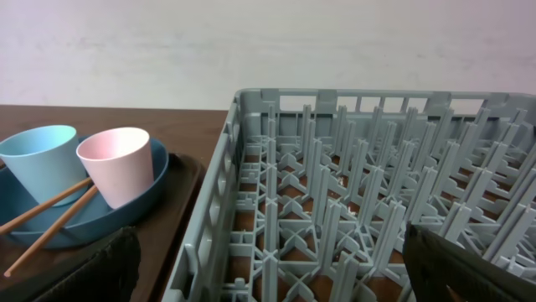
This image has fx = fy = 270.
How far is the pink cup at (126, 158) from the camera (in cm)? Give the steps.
True span ≈ 6.9 cm
Opposite edges: (93, 179), (149, 145)
Span in the image = sqrt((149 - 93)^2 + (179 - 145)^2) = 66 px
Depth = focal length * true span / span in the image = 270 * 6.9 / 66 = 28.2 cm
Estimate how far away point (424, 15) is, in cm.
49.7
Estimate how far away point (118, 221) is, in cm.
28.0
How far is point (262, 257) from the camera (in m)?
0.268
